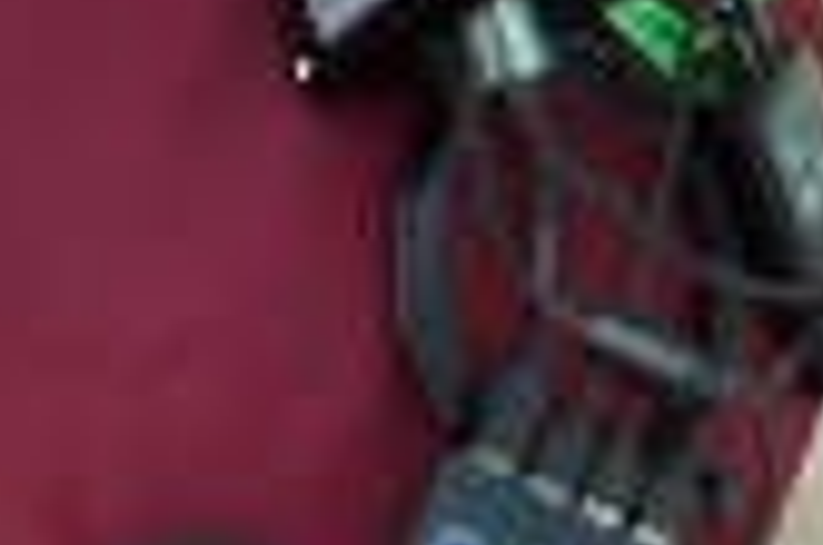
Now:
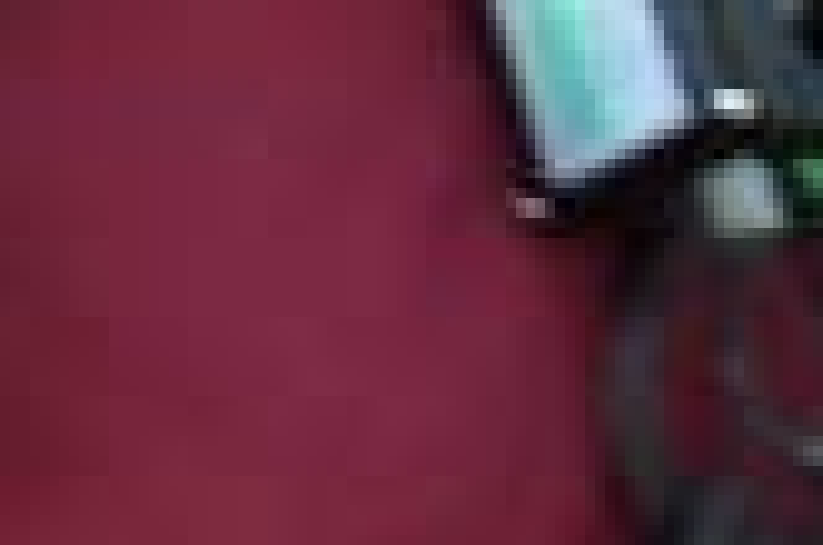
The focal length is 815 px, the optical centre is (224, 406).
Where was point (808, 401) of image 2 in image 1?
[620, 279]
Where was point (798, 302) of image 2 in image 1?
[603, 171]
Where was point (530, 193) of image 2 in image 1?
[300, 54]
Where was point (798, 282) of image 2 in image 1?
[602, 149]
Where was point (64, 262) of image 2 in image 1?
out of view
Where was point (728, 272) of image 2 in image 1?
[527, 139]
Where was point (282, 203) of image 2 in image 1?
[17, 77]
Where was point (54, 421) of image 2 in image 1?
out of view
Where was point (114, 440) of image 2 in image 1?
out of view
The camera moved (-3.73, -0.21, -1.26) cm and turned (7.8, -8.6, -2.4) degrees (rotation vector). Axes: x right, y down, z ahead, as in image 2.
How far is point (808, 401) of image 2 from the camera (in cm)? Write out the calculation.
Same point in image 1: (620, 279)
Lens distortion: too large to triangulate
Depth by eye ~ 25.9 cm
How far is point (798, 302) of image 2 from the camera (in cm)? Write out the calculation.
Same point in image 1: (603, 171)
Lens distortion: too large to triangulate
Depth by eye ~ 25.8 cm
